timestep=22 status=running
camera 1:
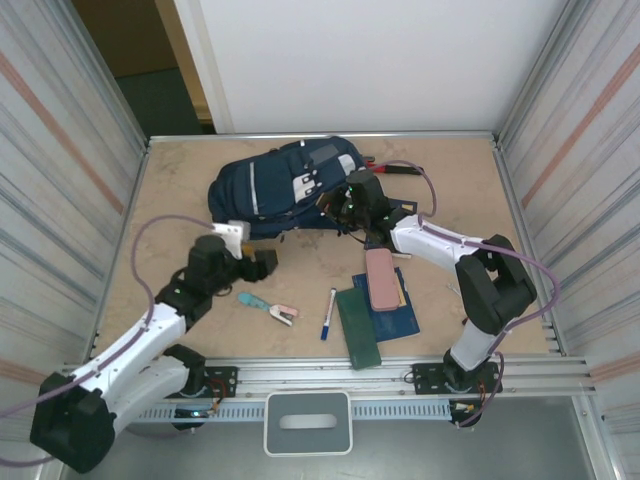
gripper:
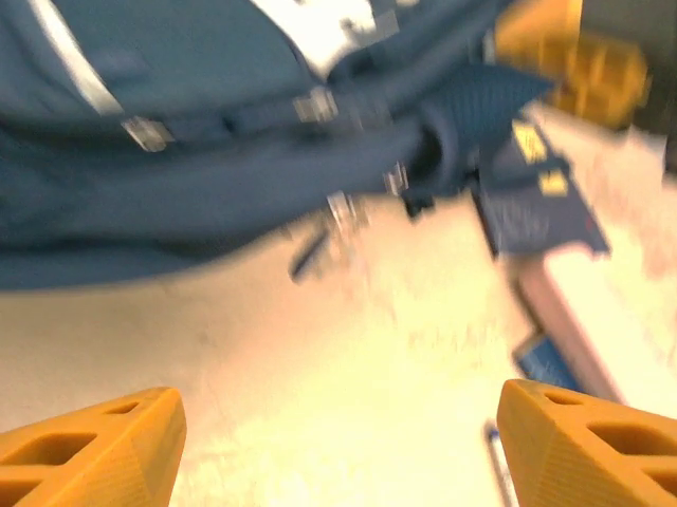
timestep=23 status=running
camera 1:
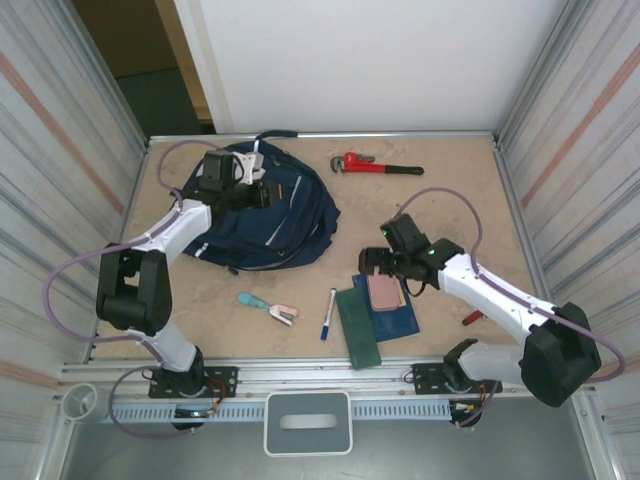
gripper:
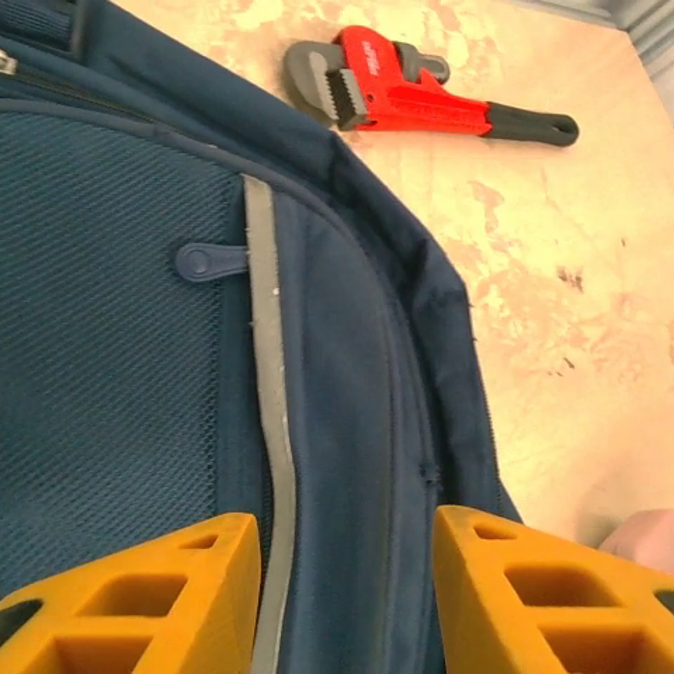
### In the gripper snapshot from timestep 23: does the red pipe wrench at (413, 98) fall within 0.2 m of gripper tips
nope

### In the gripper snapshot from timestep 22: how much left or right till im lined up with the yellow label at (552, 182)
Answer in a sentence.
I'd say 0.225 m to the right.

